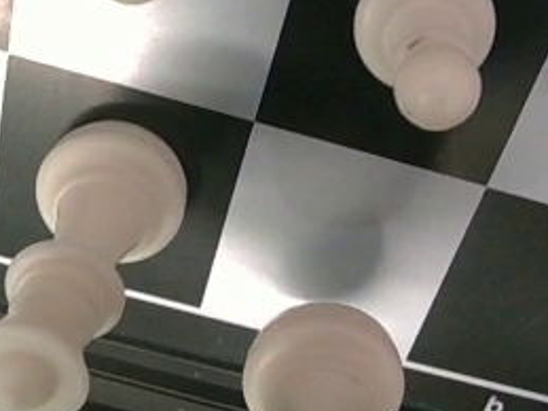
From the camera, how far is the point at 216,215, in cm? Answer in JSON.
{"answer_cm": 11.4}
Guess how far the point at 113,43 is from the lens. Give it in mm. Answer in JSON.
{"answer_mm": 102}
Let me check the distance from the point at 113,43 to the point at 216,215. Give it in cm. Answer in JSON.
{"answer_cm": 2.7}
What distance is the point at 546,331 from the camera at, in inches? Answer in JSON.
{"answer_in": 4.7}
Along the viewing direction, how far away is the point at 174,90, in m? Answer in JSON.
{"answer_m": 0.105}
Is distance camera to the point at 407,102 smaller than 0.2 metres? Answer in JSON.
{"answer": true}
